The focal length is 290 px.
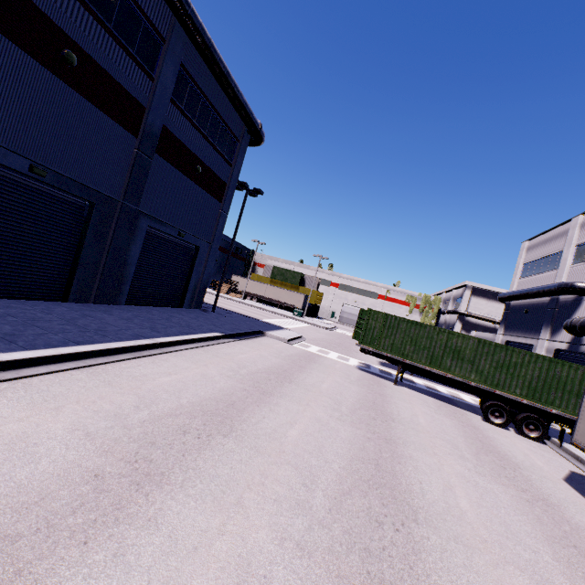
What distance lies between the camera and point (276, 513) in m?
4.29

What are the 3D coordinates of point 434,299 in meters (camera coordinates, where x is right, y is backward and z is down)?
(30.17, -62.09, 1.46)

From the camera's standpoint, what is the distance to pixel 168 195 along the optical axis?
16.3 metres

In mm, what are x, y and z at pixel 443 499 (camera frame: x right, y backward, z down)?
(3065, -5926, 4194)

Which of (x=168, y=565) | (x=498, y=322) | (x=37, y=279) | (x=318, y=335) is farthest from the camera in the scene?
(x=498, y=322)

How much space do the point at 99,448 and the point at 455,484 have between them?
24.1ft

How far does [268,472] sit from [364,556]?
75.1 inches

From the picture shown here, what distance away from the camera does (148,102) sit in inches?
535

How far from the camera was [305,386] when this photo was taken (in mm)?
11000

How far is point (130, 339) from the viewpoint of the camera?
971 centimetres

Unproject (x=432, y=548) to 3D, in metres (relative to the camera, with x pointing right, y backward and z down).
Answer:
(2.14, -4.47, 3.92)

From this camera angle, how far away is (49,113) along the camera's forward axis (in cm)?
1017

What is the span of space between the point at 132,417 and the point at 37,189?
1010cm

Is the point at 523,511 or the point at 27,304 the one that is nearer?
the point at 523,511

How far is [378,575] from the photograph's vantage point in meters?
3.74

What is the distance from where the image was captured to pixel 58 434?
464 cm

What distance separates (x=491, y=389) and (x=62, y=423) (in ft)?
51.9

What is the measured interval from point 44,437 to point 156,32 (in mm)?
16473

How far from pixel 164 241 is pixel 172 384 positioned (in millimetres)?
11903

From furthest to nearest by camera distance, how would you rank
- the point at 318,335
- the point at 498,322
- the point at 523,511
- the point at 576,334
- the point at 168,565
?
the point at 498,322 > the point at 318,335 > the point at 576,334 > the point at 523,511 > the point at 168,565

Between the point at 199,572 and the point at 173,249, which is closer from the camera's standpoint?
the point at 199,572

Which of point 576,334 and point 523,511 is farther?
point 576,334

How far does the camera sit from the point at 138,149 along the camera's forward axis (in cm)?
1357
